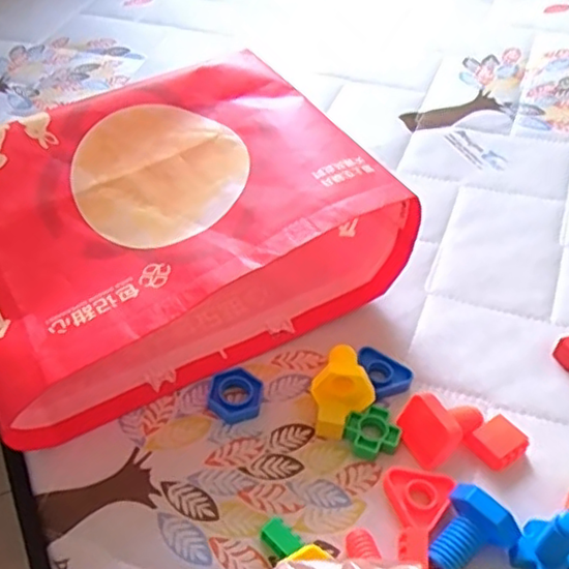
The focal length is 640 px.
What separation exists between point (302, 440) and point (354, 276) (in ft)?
0.539

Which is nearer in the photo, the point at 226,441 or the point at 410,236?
the point at 226,441

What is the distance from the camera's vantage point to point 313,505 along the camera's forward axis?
0.452 metres

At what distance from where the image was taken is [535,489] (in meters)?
0.471

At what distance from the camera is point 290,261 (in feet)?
1.922

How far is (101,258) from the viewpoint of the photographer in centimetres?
48.8

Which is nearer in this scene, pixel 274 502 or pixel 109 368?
pixel 274 502

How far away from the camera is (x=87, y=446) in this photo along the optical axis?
0.469m

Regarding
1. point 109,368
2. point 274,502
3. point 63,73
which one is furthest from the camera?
point 63,73

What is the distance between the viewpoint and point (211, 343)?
21.31 inches

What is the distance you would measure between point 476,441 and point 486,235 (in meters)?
0.241

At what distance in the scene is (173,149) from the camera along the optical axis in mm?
540

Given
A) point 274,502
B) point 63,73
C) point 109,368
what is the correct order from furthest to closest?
point 63,73 → point 109,368 → point 274,502

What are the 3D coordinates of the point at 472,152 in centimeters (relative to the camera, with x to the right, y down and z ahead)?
(20.2, -14.4, 74.1)

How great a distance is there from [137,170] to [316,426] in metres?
0.253

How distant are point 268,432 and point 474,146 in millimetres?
431

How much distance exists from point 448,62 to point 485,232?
299 mm

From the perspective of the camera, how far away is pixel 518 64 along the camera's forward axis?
0.854m

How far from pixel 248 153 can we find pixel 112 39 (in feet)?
1.475

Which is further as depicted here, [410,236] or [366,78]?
[366,78]

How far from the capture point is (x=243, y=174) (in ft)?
1.706

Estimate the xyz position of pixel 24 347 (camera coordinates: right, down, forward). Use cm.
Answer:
(-18.4, 4.4, 43.6)

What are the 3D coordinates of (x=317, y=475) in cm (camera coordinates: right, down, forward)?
(2.2, 13.7, 46.7)
